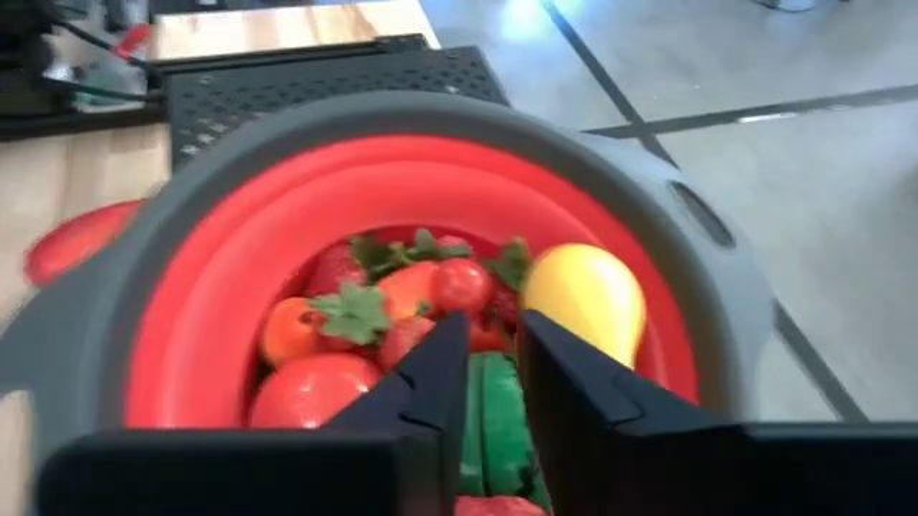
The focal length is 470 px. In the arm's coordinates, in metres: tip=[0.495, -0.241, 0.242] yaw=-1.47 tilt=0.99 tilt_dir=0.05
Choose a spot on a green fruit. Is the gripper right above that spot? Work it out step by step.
Green fruit: at (497, 416)
Spot straight below the gripper: (478, 400)
Error right in the image ≈ 0.006 m
Error up in the image ≈ -0.005 m
Image right, in the arm's axes = (cos(yaw), sin(yaw)) = (cos(-1.47), sin(-1.47)) = (0.101, -0.995)
Image up, in the arm's axes = (-sin(yaw), cos(yaw)) = (0.995, 0.101)
Move = error right × image right + error up × image up = 0.006 × (0.101, -0.995) + (-0.005) × (0.995, 0.101) = (-0.004, -0.006) m
New position = tip + move = (0.495, -0.241) + (-0.004, -0.006) = (0.491, -0.247) m
Distance to move = √((-0.004)² + (-0.006)²) = 0.007 m
Lined up (within 0.02 m)? 0.007 < 0.02, so yes
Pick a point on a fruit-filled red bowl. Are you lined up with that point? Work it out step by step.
Fruit-filled red bowl: at (215, 273)
Spot straight below the gripper: (478, 400)
Error right in the image ≈ -0.094 m
Error up in the image ≈ 0.046 m
Image right, in the arm's axes = (cos(yaw), sin(yaw)) = (cos(-1.47), sin(-1.47)) = (0.101, -0.995)
Image up, in the arm's axes = (-sin(yaw), cos(yaw)) = (0.995, 0.101)
Move = error right × image right + error up × image up = -0.094 × (0.101, -0.995) + 0.046 × (0.995, 0.101) = (0.036, 0.098) m
New position = tip + move = (0.495, -0.241) + (0.036, 0.098) = (0.531, -0.143) m
Distance to move = √(0.036² + 0.098²) = 0.104 m
Lined up (within 0.02 m)? 0.104 ≥ 0.02, so no
